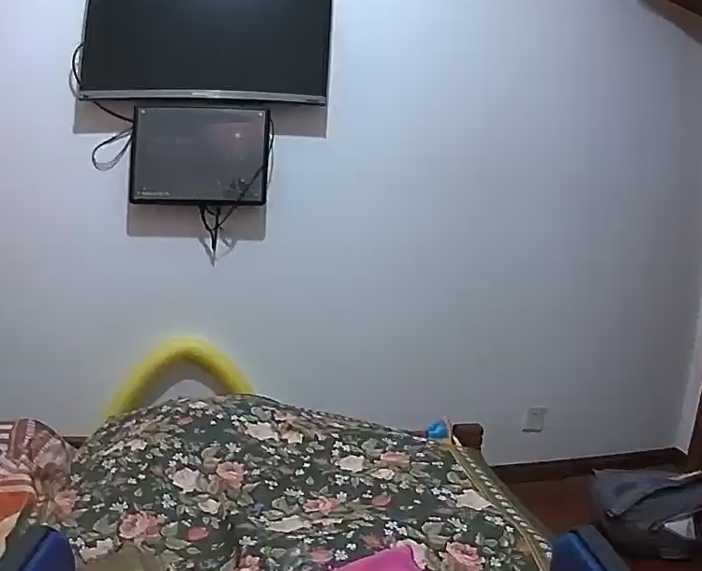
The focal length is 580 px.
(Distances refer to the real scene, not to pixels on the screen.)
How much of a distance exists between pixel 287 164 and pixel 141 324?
25.98 inches

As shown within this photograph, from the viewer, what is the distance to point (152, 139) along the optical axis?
155.3 cm

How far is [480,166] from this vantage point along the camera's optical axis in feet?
6.21

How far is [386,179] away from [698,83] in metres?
1.57

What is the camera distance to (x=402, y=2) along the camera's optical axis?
1.75 m

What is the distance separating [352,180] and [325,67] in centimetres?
36.7

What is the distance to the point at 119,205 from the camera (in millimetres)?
1622

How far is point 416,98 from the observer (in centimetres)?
180.8

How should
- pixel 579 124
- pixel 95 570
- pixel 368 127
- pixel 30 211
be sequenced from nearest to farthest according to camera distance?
pixel 95 570, pixel 30 211, pixel 368 127, pixel 579 124

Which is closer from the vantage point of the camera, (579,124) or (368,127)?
(368,127)

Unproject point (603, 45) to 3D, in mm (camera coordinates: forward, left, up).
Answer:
(1964, -981, 962)

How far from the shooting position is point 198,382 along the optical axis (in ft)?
5.65

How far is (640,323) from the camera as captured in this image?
2160 mm

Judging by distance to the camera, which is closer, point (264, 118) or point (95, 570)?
point (95, 570)

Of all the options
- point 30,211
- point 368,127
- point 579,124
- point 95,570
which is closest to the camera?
point 95,570

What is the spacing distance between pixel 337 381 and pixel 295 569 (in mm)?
1302

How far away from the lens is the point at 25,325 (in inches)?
62.21

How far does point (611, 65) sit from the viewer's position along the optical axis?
1984 mm

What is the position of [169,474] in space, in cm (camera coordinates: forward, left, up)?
(80.5, 27.4, -28.2)

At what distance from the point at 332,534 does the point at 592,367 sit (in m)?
1.79

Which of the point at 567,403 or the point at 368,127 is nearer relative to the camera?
the point at 368,127

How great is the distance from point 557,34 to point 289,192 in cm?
117.3

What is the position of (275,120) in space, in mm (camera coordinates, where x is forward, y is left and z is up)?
(1707, 224, 509)
